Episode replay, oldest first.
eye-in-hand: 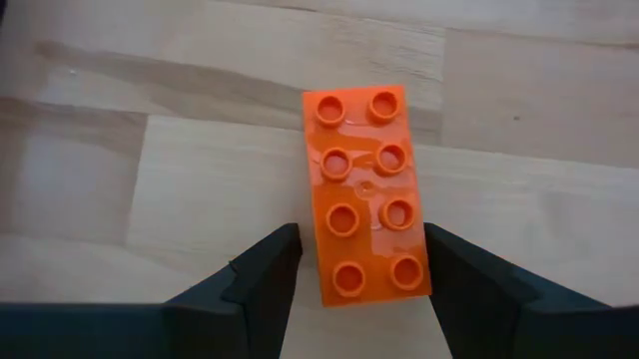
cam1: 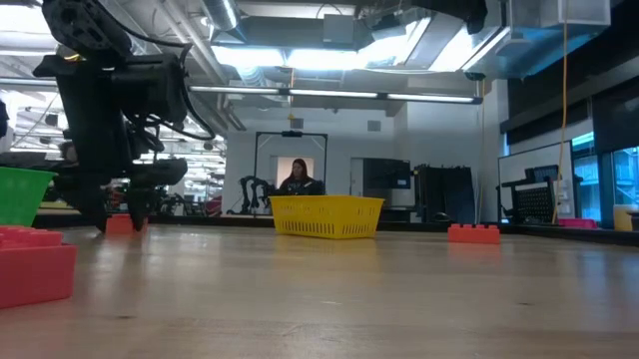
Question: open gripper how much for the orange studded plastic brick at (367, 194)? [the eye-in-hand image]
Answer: Approx. 3.1 cm

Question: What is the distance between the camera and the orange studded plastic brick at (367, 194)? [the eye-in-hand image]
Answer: Approx. 9.4 cm

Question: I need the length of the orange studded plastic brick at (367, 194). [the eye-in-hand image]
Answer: Approx. 6.2 cm

